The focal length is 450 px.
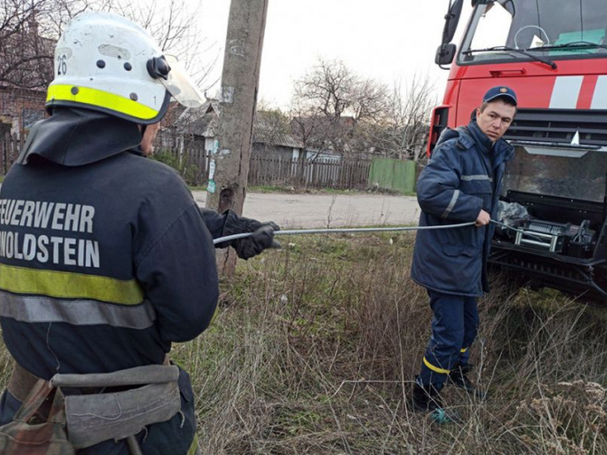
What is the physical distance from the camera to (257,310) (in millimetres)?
3527

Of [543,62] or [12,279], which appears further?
[543,62]

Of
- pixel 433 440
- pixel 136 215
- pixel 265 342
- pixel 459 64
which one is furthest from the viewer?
pixel 459 64

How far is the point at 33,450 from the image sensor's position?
1209 mm

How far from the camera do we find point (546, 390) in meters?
2.58

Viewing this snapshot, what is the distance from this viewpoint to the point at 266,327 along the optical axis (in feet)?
10.5

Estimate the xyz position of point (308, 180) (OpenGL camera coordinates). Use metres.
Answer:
(0.23, 1.96, -18.84)

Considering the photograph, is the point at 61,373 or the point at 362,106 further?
the point at 362,106

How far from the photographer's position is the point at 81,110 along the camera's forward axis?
122 cm

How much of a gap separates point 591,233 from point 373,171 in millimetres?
18955

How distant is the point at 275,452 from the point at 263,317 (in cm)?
103

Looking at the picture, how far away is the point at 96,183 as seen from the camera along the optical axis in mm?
1174

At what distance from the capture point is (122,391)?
50.1 inches

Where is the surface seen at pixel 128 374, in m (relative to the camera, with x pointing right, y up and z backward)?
(-0.48, -0.41, -1.26)

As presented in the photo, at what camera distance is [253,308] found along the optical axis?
3526mm

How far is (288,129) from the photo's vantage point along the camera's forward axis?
24.5m

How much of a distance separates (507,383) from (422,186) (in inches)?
54.9

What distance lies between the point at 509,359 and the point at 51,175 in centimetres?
337

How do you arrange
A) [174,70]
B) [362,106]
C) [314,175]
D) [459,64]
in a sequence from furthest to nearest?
[362,106]
[314,175]
[459,64]
[174,70]

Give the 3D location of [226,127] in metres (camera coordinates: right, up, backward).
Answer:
(-0.68, 0.88, -3.98)

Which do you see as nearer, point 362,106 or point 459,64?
point 459,64

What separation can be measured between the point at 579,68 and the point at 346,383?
277 cm

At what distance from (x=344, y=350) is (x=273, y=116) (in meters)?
21.3
